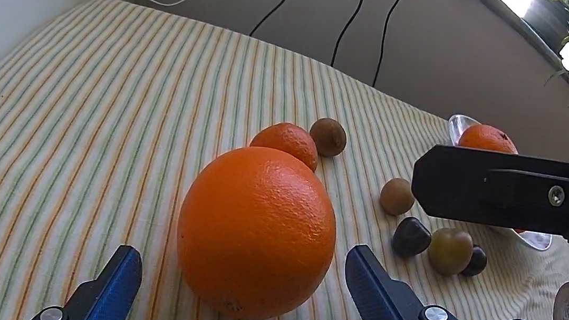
With only the camera's flash as light, would the brown fruit @ 328,137 receive less flash light than the large orange @ 257,232?
yes
To start with the rightmost of the two items in the image, which should the arm pick up, the greenish fruit @ 451,251 or the brown fruit @ 328,137?
the greenish fruit
To protect a centred gripper from the striped cloth @ 82,108, on which side should a bumper pad go, left or right?
left
If you pan a magnifier upward starting at the photo's bottom edge, which of the large orange @ 257,232 or the brown fruit @ 328,137 does it pass over first?
the large orange
Tap the greenish fruit @ 451,251 on its side nearest the brown fruit @ 328,137. Does it scoot left or right as the camera sees it?
right
Panning which way, left or right, would carry the striped cloth @ 82,108 out of view before it ever reaches the centre?
right
